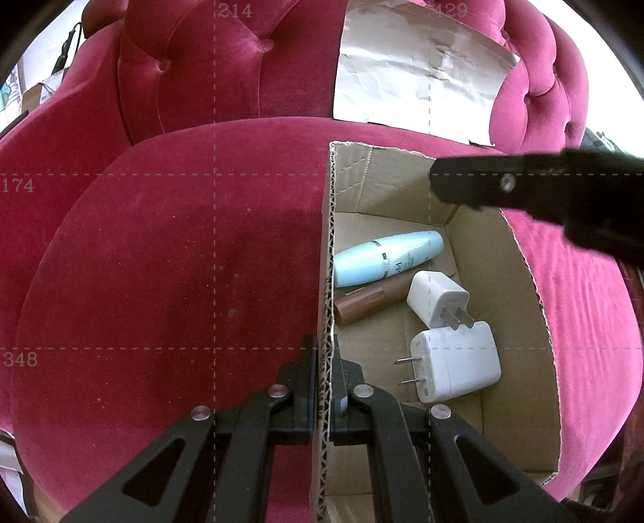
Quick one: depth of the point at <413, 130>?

32.6 cm

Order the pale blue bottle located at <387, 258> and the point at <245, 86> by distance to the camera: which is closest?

the pale blue bottle located at <387, 258>

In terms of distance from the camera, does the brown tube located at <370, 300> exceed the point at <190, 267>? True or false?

false

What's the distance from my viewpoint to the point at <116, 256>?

17.2 cm

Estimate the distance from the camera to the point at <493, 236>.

13.6 cm

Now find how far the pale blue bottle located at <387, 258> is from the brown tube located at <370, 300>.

2.8 cm

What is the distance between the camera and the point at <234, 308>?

15.6 cm

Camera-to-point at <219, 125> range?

31.2 cm

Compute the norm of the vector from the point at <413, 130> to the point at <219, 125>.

30.8 cm

